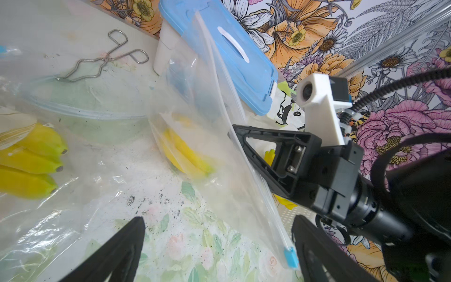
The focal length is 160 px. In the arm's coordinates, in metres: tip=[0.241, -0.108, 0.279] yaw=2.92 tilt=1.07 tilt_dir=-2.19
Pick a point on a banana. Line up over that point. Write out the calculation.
Banana: pixel (40, 187)
Spot straight below the gripper: (136, 224)
Offset right in the image ≈ -0.132 m
Offset up in the image ≈ 0.040 m
Image right, in the arm's axes = (cos(yaw), sin(yaw)) = (cos(2.92), sin(2.92)) = (-0.976, 0.220)
Image up, in the arm's axes = (-sin(yaw), cos(yaw)) = (-0.220, -0.976)
Move = offset right × image right + offset up × image up = -0.132 × (-0.976, 0.220) + 0.040 × (-0.220, -0.976) = (0.120, -0.068) m
Goal = tip + move = (0.241, -0.108) + (0.120, -0.068) = (0.361, -0.176) m
Length of the move = √(0.120² + (-0.068)²) = 0.138 m
Lined up already (within 0.02 m)? 0.138 ≥ 0.02, so no
